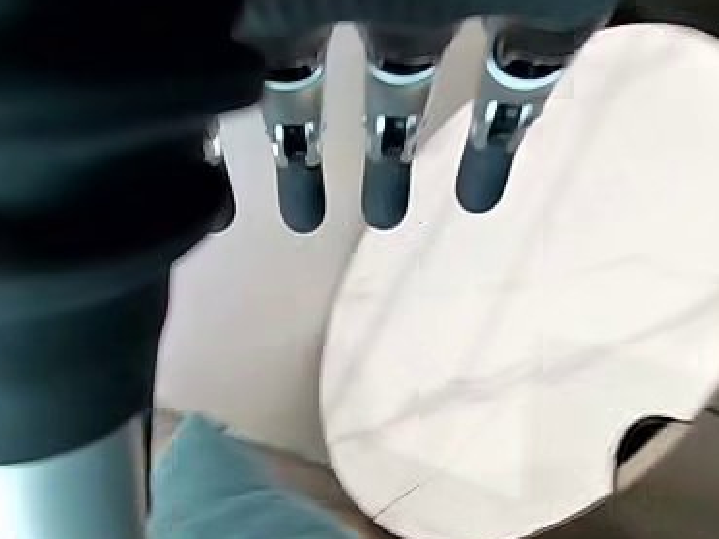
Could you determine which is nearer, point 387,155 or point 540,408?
point 387,155

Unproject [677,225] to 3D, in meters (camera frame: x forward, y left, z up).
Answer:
(0.528, -0.245, 0.031)

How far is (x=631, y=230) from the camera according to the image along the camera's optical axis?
0.55m

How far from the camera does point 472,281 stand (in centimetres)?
67.2

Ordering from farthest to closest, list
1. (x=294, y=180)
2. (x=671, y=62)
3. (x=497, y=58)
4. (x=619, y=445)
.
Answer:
(x=671, y=62), (x=619, y=445), (x=294, y=180), (x=497, y=58)

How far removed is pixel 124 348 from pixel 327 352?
0.78 meters

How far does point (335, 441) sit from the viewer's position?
0.74 metres

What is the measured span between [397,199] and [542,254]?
44.8cm

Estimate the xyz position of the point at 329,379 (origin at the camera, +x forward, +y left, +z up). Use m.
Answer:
(0.802, 0.039, -0.147)

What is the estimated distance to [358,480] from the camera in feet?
2.23

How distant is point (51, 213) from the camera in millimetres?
50

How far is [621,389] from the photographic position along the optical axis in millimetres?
494

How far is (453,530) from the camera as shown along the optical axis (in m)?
0.55

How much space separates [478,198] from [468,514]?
429 millimetres

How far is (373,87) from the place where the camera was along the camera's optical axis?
0.16 metres

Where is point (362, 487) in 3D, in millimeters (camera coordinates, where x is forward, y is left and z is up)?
(666, -5, -245)

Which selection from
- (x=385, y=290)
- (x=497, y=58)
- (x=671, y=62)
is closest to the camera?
(x=497, y=58)

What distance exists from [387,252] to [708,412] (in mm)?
422

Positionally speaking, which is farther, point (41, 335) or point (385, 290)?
point (385, 290)

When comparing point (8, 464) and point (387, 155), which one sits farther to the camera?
point (387, 155)

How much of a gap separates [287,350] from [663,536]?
1.809 feet

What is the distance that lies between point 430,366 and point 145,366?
0.61m

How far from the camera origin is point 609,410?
49.3 centimetres
